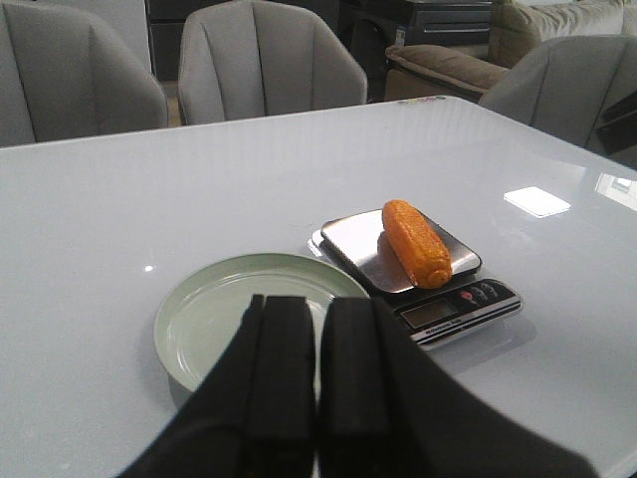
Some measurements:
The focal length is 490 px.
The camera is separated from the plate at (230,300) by 487 millimetres.
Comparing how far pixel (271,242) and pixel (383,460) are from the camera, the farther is pixel (271,242).
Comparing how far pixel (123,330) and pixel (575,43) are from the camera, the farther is pixel (575,43).
